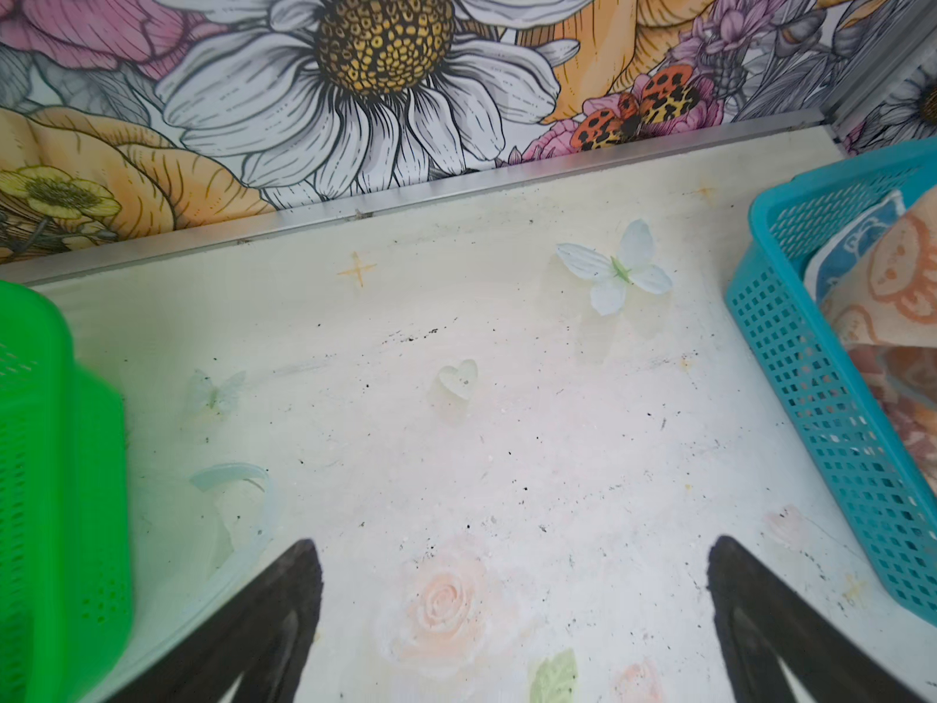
If the photo were rotated 180 degrees, which side would the pale butterfly @ column 622, row 269 end up on, left or right?
A: right B: left
B: left
Would turning the camera left reduce the error in centring the pale butterfly @ column 622, row 269?
A: no B: yes
A: no
